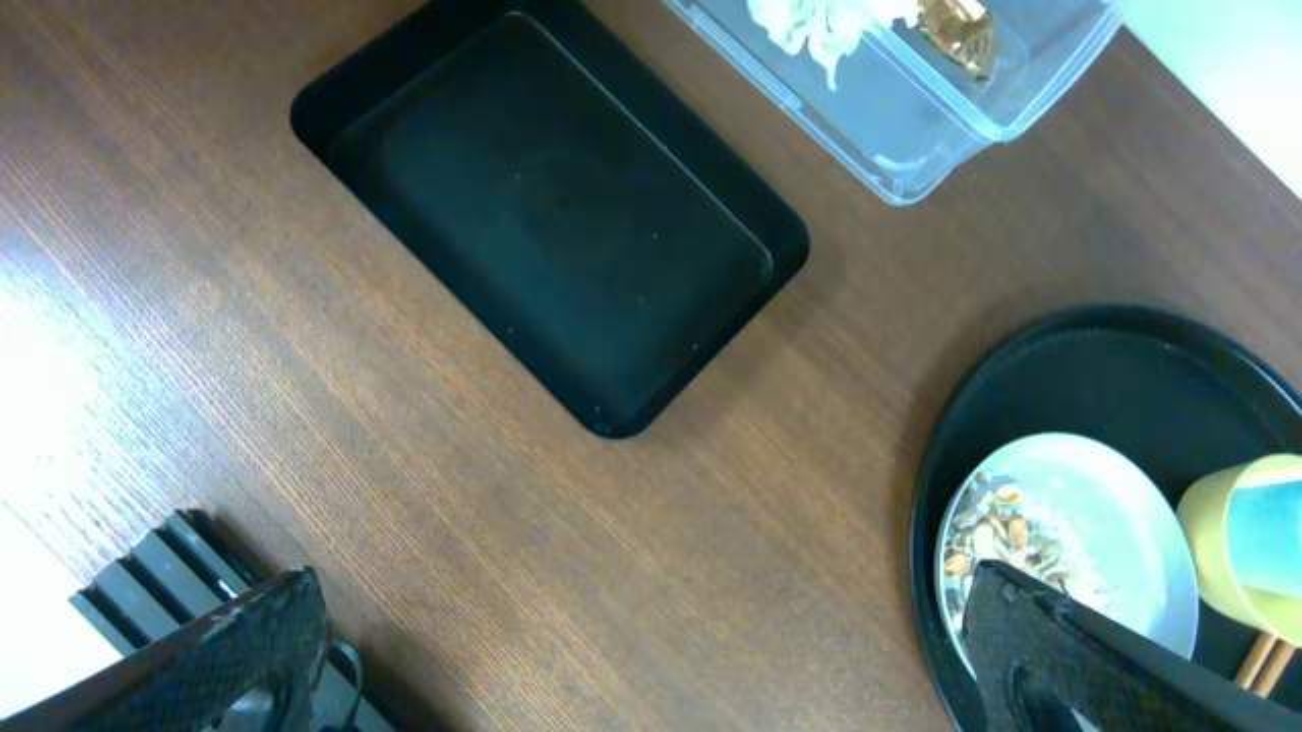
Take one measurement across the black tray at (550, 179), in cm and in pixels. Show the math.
Actual span ≈ 19.1 cm
Edges: (447, 285), (656, 77)
Span in the image = √((656 - 447)² + (285 - 77)²) = 295 px
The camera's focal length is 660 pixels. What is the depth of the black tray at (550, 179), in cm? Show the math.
Depth = focal length · actual span / span in the image = 660 · 19.1 / 295 = 42.7 cm
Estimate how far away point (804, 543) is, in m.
0.41
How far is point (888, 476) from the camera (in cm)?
42.6
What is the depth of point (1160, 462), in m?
0.46
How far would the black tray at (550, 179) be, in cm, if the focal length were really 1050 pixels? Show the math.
Depth = focal length · actual span / span in the image = 1050 · 19.1 / 295 = 68.0 cm
